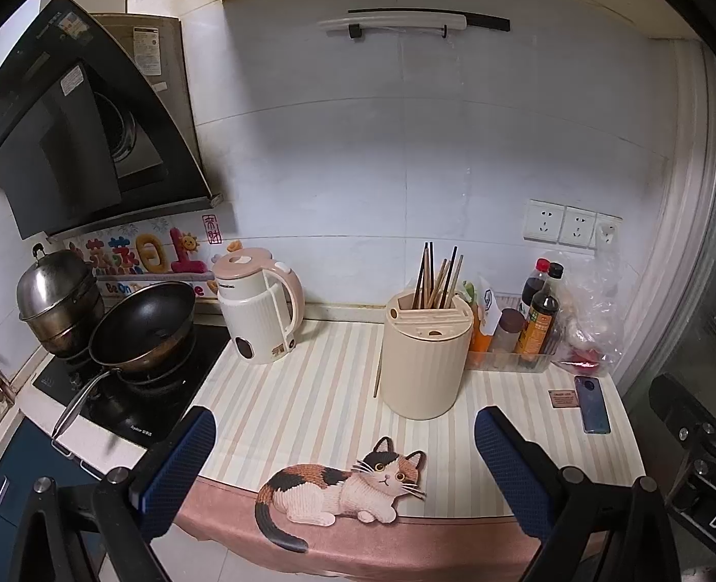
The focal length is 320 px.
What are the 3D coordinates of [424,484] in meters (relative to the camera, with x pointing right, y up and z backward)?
(0.111, -0.309, -0.428)

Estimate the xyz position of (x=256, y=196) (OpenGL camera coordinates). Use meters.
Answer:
(-0.219, 0.211, -0.643)

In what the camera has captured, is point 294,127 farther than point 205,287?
No

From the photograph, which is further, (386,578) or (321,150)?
(321,150)

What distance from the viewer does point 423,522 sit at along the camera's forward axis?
14.61 inches

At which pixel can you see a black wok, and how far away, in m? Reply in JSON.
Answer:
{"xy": [142, 328], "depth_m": 0.680}

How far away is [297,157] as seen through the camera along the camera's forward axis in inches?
23.01

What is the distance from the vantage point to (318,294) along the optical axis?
2.529ft

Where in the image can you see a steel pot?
(58, 297)

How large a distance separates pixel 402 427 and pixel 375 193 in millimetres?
454

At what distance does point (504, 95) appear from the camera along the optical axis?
451mm

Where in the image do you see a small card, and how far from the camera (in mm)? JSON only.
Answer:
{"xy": [565, 398], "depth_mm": 539}

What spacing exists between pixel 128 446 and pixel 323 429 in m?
0.42

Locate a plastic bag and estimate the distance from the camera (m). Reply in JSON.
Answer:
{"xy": [589, 317], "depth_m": 0.528}

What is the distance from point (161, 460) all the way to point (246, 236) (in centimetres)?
68.8

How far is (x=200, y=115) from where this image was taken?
538 millimetres

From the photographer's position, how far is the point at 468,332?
44.9cm

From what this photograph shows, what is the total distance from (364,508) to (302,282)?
52.8 cm

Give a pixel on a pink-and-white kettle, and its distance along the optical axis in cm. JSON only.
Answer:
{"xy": [260, 312], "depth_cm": 61.2}

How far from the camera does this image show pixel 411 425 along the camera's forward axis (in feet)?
1.73

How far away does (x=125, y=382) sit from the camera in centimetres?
59.9

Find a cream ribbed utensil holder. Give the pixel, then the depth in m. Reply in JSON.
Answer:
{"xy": [426, 363], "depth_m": 0.455}

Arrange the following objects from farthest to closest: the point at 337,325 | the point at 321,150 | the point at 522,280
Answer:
1. the point at 337,325
2. the point at 522,280
3. the point at 321,150
